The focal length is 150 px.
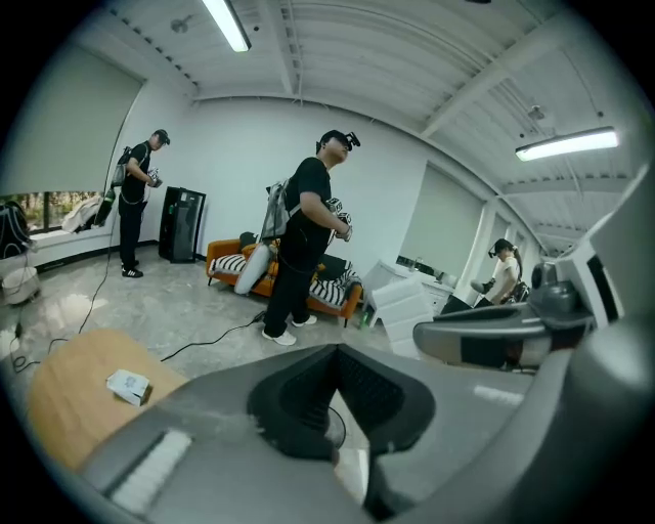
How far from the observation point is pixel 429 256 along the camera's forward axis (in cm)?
222.9

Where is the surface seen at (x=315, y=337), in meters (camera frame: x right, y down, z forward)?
(-0.165, 0.658, 1.370)

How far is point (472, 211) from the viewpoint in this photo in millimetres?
2071

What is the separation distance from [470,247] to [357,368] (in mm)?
3287

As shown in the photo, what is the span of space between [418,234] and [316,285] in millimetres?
1678

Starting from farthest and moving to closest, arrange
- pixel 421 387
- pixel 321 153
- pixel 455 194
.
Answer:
pixel 455 194
pixel 321 153
pixel 421 387

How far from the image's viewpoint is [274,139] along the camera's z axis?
1.67 m

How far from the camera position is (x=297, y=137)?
66.10 inches

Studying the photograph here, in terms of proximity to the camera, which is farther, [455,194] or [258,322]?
[455,194]

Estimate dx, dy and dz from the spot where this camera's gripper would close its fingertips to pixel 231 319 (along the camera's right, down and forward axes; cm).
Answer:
(-90.8, 41.4, 107.7)

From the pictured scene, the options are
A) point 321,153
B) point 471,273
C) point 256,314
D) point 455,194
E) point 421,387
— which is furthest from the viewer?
point 471,273

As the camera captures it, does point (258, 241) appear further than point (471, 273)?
No

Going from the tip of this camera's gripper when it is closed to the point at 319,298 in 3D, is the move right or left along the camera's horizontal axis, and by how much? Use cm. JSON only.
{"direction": "left", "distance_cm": 13.9}

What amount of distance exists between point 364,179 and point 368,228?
0.66m

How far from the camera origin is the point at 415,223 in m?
2.07

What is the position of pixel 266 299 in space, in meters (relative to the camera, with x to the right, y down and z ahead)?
(-0.785, 0.379, 1.714)

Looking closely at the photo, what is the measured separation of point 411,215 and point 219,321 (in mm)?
2563

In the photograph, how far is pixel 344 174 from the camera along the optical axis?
6.015ft

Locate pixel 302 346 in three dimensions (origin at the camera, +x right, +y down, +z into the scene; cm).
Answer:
(-25.9, 66.6, 120.1)

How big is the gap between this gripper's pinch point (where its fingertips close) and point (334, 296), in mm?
1440

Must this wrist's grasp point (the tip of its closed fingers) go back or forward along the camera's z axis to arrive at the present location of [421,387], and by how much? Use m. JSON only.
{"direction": "back", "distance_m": 0.052}

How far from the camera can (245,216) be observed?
1.91m

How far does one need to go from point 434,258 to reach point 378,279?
113.1cm

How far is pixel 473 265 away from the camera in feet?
7.35

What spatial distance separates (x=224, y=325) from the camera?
108.4 centimetres

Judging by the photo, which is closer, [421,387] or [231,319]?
[421,387]

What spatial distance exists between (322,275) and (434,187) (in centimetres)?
213.5
